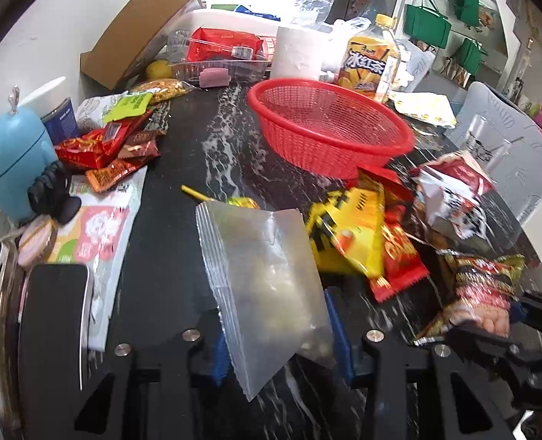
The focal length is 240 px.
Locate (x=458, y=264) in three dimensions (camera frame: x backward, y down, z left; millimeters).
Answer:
(-123, 29, -130)

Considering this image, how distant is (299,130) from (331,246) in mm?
88

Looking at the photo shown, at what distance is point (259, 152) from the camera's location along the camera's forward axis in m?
0.239

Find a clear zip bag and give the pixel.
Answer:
(266, 278)

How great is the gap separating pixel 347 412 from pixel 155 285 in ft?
0.457

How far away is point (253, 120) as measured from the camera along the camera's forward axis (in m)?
0.289

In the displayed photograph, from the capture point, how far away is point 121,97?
245 mm

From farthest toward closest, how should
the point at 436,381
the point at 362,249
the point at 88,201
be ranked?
the point at 88,201 → the point at 362,249 → the point at 436,381

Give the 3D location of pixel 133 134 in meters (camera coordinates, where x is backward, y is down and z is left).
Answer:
(-0.216, -0.096, 0.152)

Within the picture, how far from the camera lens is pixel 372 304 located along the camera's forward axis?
0.141 m

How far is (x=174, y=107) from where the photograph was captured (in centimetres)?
30.3

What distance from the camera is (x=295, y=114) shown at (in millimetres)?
288

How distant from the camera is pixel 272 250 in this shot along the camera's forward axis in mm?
100

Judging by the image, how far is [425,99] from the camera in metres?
0.406

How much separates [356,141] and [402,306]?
215 millimetres

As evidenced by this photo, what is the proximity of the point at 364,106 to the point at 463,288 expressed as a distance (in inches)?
9.83

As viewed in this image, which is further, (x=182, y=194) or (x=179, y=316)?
(x=182, y=194)

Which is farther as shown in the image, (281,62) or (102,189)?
(281,62)
